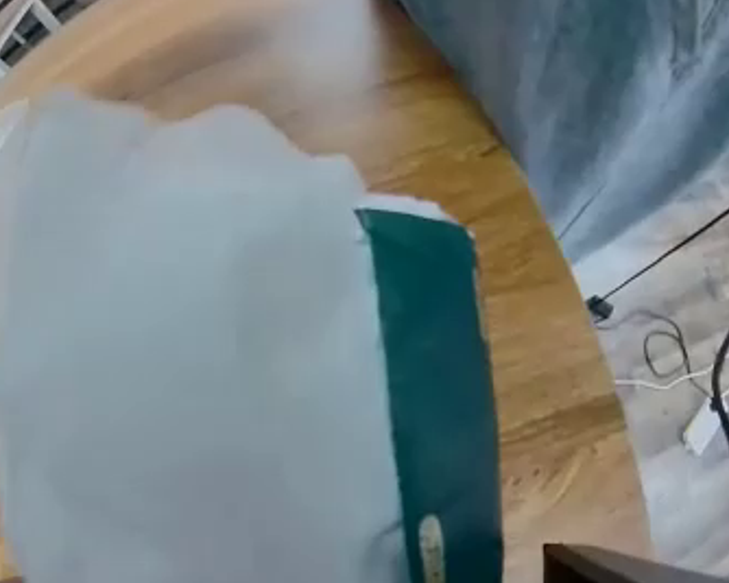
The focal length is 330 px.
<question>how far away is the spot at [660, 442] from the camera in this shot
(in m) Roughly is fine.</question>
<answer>0.73 m</answer>
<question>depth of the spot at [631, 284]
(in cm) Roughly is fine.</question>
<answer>91 cm</answer>
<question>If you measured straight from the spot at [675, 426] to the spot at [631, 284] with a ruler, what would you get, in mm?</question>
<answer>481 mm</answer>
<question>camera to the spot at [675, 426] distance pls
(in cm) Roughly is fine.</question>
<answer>74 cm</answer>
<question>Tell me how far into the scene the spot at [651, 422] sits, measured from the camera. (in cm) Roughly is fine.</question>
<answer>76 cm</answer>
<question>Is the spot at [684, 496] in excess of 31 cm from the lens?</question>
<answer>Yes</answer>
